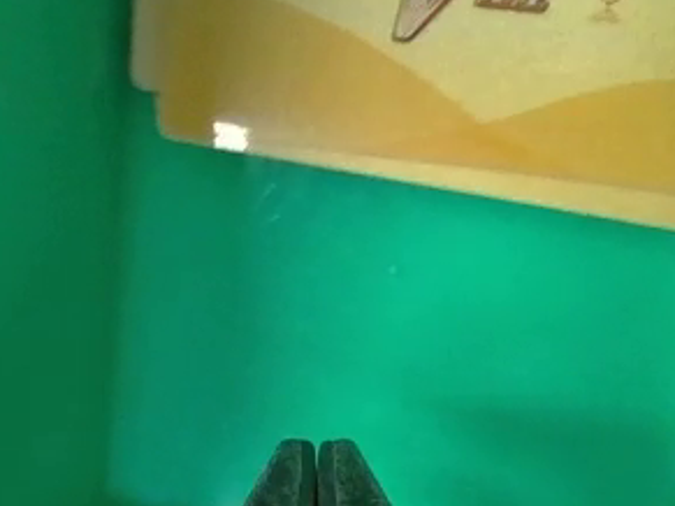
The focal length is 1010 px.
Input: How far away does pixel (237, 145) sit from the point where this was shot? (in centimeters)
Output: 16.2 cm
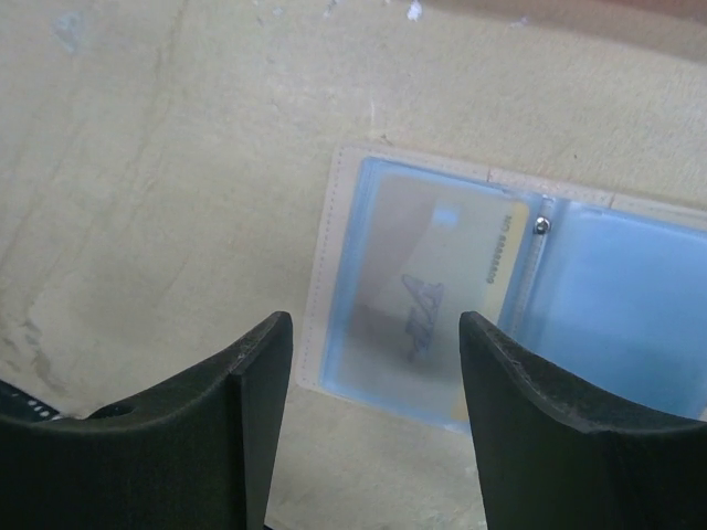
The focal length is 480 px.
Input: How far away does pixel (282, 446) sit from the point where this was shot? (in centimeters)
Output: 21.6 cm
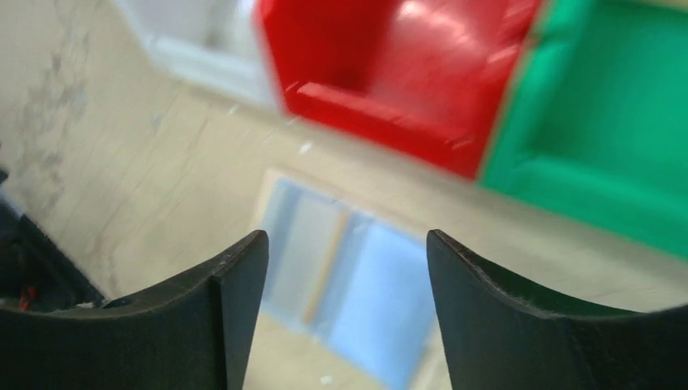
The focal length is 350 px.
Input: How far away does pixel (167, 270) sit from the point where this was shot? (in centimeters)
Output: 30.4 cm
